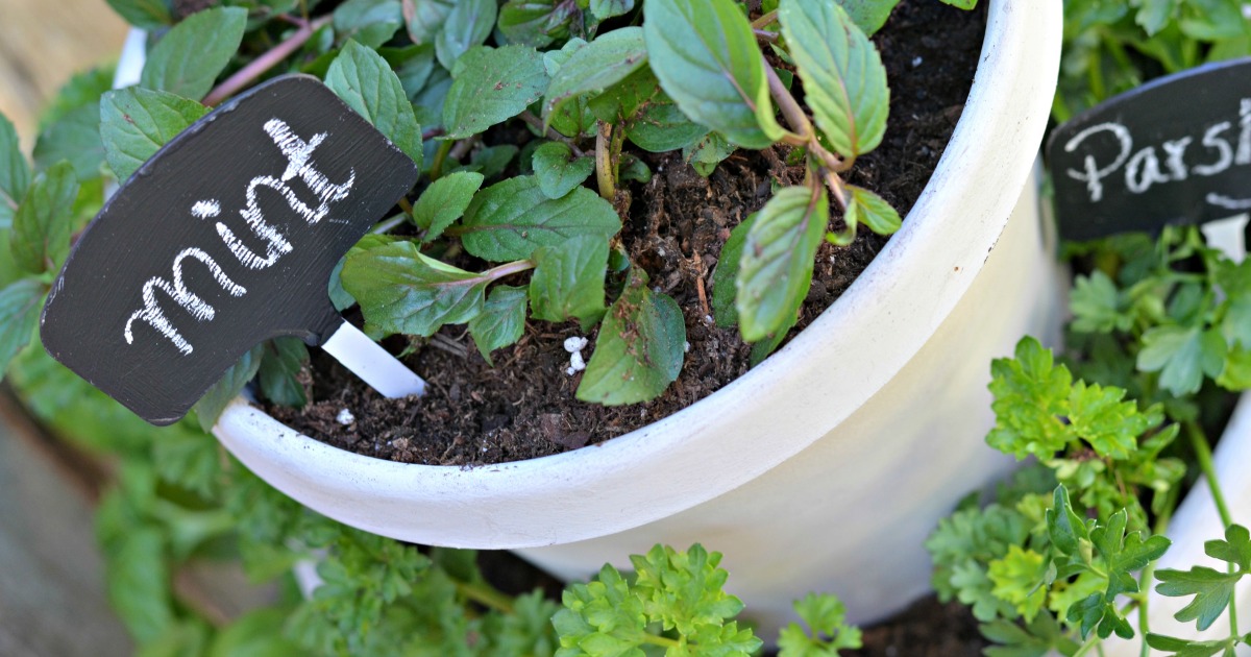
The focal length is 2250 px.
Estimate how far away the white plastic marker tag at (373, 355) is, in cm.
55.9
